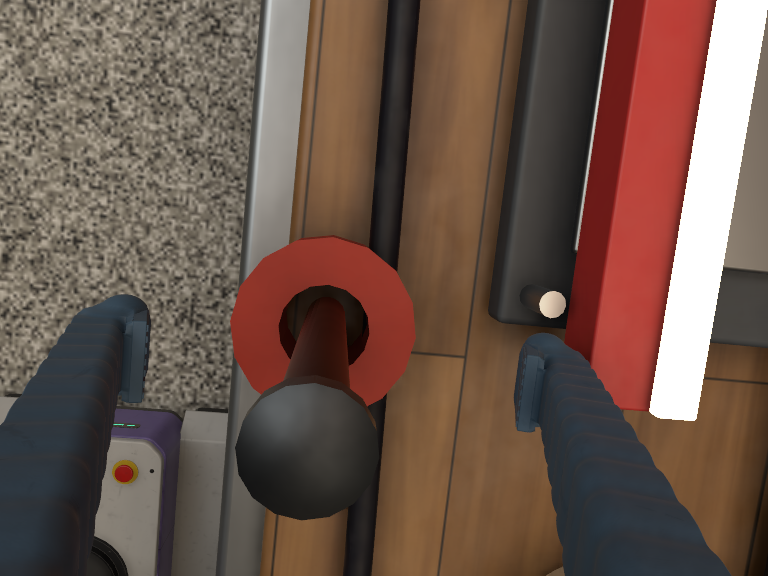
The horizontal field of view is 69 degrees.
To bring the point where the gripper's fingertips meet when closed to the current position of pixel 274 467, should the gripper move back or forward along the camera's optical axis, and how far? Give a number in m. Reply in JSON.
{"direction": "back", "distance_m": 0.150}

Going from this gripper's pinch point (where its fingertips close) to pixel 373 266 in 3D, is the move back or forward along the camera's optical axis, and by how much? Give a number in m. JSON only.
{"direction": "forward", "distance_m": 0.030}

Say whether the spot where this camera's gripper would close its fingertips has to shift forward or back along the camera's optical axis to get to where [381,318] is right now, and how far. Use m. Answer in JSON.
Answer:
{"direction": "forward", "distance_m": 0.034}

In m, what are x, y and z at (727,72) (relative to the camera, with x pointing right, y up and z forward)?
(0.168, 0.106, 0.274)

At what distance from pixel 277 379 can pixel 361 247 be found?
0.305 ft

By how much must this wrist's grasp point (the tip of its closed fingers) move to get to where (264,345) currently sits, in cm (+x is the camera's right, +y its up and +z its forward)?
(-4.6, 0.3, 3.1)

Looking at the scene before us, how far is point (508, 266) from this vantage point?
0.358 m

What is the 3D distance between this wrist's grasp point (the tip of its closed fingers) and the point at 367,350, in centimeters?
3.9

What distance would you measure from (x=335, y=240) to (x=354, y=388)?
0.090 metres

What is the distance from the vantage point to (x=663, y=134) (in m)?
0.286

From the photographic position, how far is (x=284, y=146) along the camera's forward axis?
0.414 m

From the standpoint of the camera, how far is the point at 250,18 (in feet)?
3.935

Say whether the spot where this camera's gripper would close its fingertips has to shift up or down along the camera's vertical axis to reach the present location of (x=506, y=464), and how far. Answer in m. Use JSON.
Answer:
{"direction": "down", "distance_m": 0.090}

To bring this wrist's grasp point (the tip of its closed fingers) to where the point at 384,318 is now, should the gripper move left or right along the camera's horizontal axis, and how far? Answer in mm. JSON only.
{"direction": "right", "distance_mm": 25}

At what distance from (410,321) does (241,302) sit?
100 mm

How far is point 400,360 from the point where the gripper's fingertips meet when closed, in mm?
52

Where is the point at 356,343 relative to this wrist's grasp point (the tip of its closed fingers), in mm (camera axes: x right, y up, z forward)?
(6, 0, 74)

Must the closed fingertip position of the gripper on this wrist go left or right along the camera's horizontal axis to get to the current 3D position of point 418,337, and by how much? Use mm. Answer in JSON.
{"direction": "right", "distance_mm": 48}

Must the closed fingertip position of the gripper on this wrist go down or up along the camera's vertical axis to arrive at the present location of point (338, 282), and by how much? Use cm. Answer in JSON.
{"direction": "up", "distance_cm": 4.1}

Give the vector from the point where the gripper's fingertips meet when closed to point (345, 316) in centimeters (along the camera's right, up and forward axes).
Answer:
(-0.2, 1.8, 8.3)
